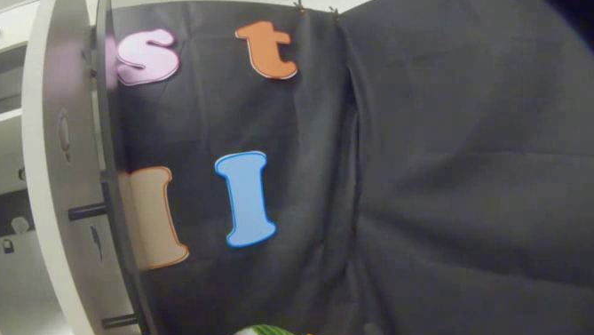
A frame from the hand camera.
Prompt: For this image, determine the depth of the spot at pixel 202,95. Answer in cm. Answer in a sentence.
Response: Relative to the camera, the spot at pixel 202,95 sits at a depth of 70.0 centimetres.

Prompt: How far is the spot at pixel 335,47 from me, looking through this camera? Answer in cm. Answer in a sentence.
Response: Relative to the camera, the spot at pixel 335,47 sits at a depth of 86.5 centimetres.

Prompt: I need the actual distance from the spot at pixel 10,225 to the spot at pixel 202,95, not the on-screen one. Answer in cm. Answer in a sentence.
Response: The real-world distance between the spot at pixel 10,225 and the spot at pixel 202,95 is approximately 59.7 centimetres.

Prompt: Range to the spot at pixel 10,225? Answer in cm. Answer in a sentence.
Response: Looking through the camera, the spot at pixel 10,225 is about 36.4 centimetres away.

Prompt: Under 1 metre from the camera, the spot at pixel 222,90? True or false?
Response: true

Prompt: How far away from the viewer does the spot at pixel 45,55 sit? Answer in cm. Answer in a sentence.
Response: The distance from the camera to the spot at pixel 45,55 is 11.3 centimetres.

